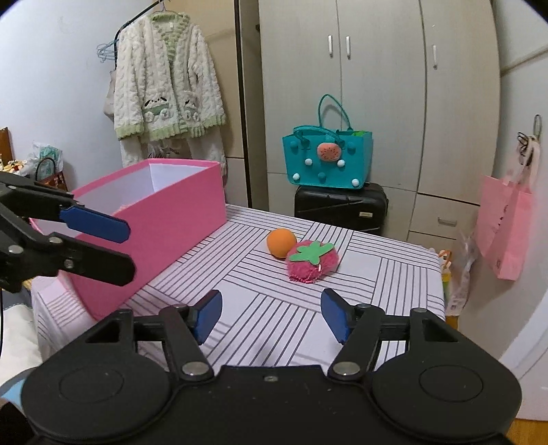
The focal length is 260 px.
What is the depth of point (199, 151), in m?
1.290
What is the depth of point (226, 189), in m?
1.504
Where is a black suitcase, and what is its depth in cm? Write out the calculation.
Pixel: (339, 205)
Edge pixels: (295, 192), (387, 212)
Size in pixels = sqrt((387 - 295)^2 + (212 - 192)^2) = 94 px
True size ≈ 35.2 cm
Depth = focal length * true size / size in pixels = 260 * 35.2 / 94 = 97.4 cm
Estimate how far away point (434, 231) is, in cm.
99.0
